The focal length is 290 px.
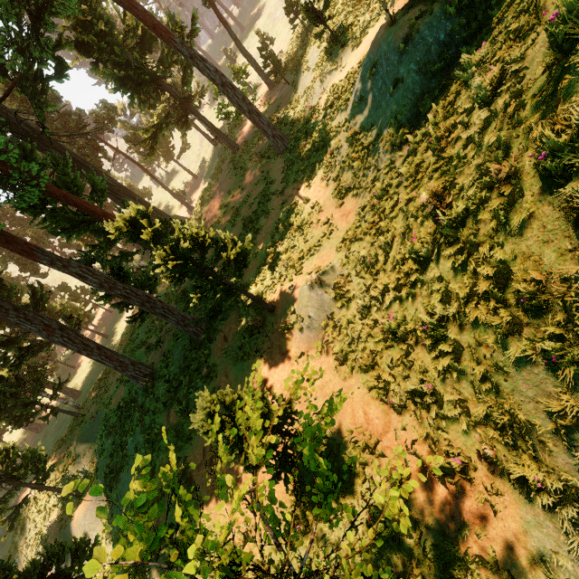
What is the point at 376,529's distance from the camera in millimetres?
3188

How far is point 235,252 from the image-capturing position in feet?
31.7

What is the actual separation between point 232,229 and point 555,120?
1888cm

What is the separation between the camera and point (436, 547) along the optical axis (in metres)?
4.90

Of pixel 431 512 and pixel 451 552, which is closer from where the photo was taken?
pixel 451 552

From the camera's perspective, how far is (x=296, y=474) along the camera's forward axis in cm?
409

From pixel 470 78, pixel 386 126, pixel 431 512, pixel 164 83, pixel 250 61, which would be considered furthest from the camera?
pixel 250 61

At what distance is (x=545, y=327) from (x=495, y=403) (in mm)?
1870

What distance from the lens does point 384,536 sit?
214 inches

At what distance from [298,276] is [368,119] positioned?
6712 millimetres

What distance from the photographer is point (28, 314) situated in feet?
40.9

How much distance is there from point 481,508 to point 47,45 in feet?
78.3

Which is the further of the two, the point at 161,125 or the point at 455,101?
the point at 161,125

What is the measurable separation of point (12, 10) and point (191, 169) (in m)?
49.4

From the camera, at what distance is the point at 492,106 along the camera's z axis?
4629mm

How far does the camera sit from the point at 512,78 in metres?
4.23

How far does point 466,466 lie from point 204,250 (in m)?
8.74

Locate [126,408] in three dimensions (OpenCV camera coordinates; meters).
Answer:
(-10.58, 7.71, 18.75)

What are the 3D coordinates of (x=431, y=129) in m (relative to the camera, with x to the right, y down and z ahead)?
(3.04, -3.40, 6.17)

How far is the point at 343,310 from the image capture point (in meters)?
8.85

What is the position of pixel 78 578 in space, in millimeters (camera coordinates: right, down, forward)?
(-5749, 7867, 7879)

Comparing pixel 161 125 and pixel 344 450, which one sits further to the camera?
pixel 161 125

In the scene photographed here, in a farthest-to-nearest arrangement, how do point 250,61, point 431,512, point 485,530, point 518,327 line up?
point 250,61, point 431,512, point 485,530, point 518,327
